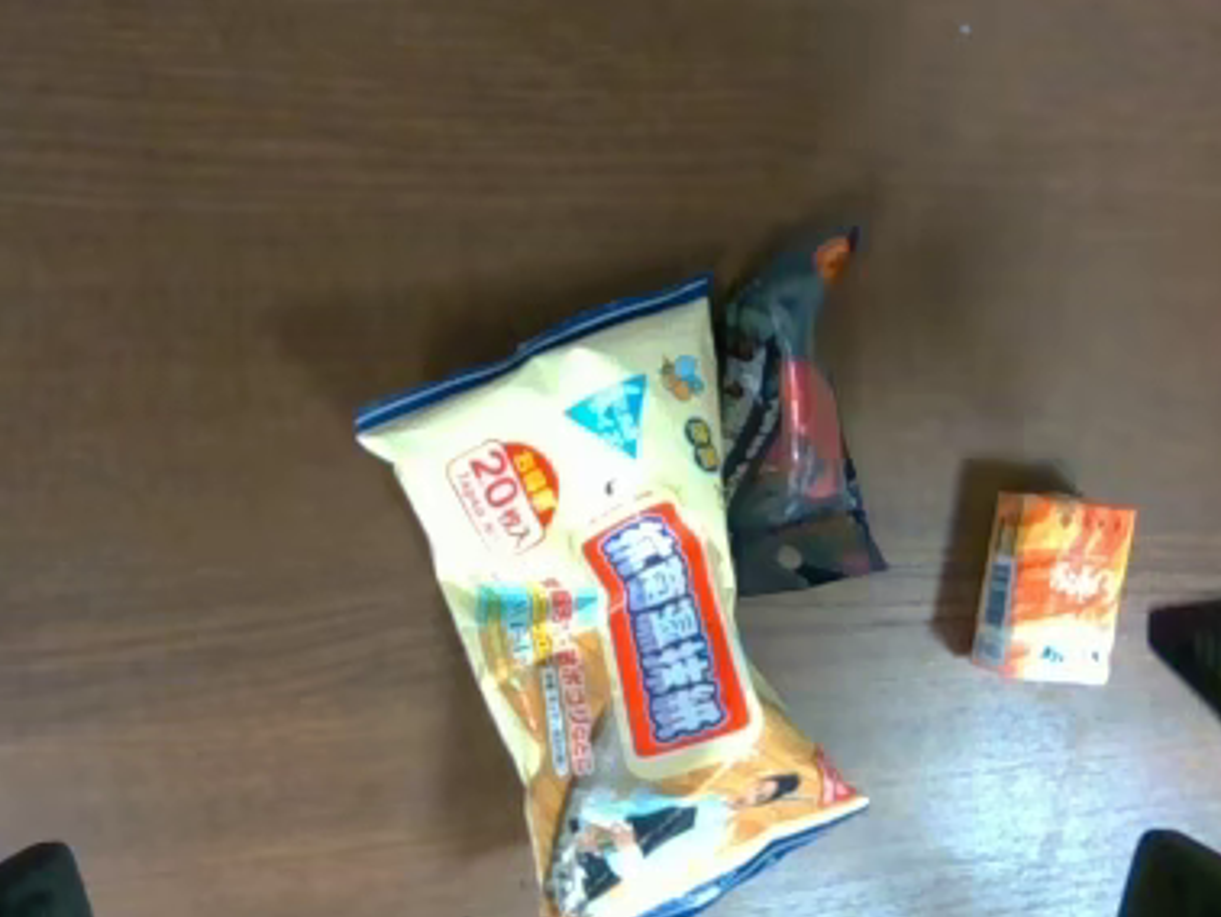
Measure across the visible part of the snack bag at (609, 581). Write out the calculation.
Physical span ~ 21.0 cm
Endpoints: (526, 342), (719, 897)
Apparent span = sqrt((719 - 526)**2 + (897 - 342)**2) = 588 px
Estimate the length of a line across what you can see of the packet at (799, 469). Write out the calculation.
Physical span ~ 12.4 cm
Endpoints: (783, 254), (809, 586)
Apparent span = sqrt((809 - 783)**2 + (586 - 254)**2) = 333 px
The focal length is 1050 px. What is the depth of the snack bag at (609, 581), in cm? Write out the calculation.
Distance = focal length * physical span / apparent span = 1050 * 21.0 / 588 = 37.5 cm
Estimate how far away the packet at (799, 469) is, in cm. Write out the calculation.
Distance = focal length * physical span / apparent span = 1050 * 12.4 / 333 = 39.1 cm
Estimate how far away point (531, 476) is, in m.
0.357
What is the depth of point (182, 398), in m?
0.355
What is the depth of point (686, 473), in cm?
35.8
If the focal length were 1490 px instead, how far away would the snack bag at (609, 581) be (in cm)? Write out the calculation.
Distance = focal length * physical span / apparent span = 1490 * 21.0 / 588 = 53.2 cm
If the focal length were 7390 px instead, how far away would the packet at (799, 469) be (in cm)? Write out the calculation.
Distance = focal length * physical span / apparent span = 7390 * 12.4 / 333 = 275.2 cm
